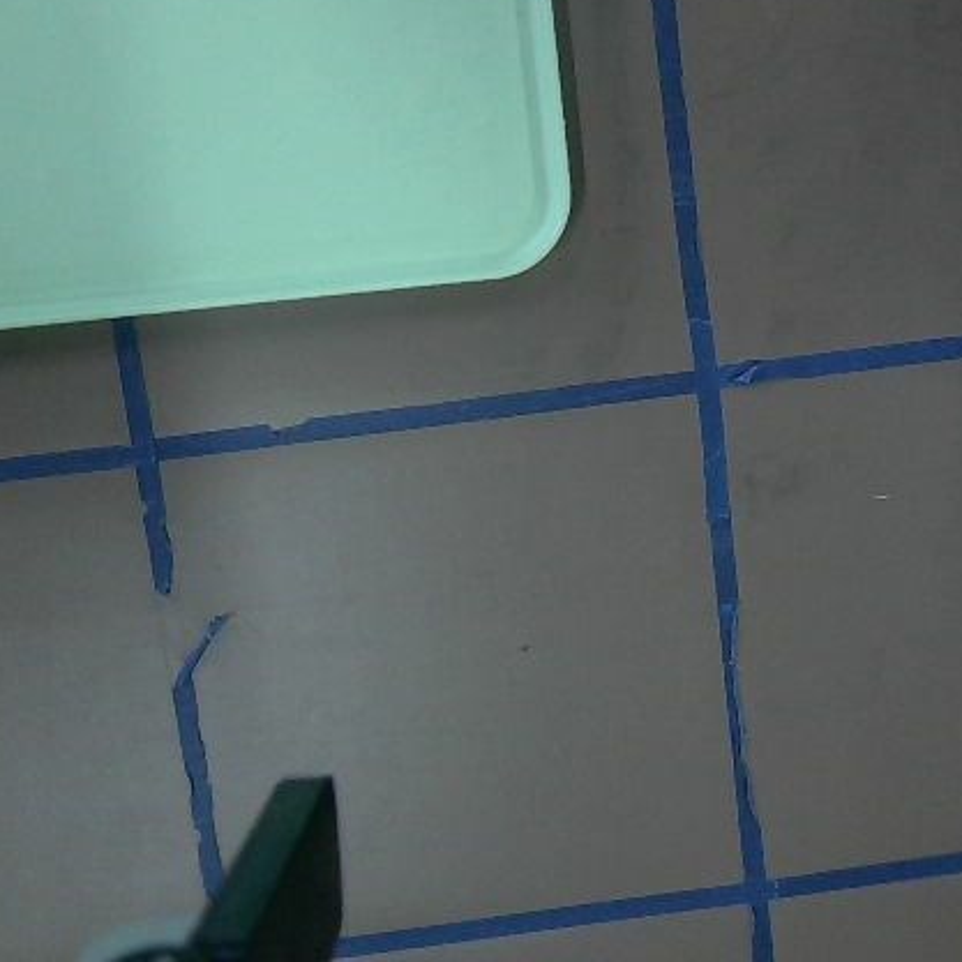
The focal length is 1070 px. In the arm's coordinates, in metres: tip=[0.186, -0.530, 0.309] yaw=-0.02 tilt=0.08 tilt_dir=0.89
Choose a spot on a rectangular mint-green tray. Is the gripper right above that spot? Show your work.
Rectangular mint-green tray: pixel (144, 84)
Spot straight below the gripper: (578, 511)
Offset right in the picture: about -0.174 m
Offset up in the picture: about 0.185 m
Picture right, in the arm's axes = (cos(yaw), sin(yaw)) = (cos(-0.02), sin(-0.02)) = (1.000, -0.020)
Picture up, in the arm's axes = (-sin(yaw), cos(yaw)) = (0.020, 1.000)
Move = offset right * picture right + offset up * picture up = -0.174 * (1.000, -0.020) + 0.185 * (0.020, 1.000) = (-0.170, 0.188) m
Target = tip + move = (0.186, -0.530) + (-0.170, 0.188) = (0.016, -0.342) m
Length of the move = sqrt((-0.170)^2 + 0.188^2) = 0.253 m
Lined up (within 0.02 m)? 0.253 >= 0.02, so no
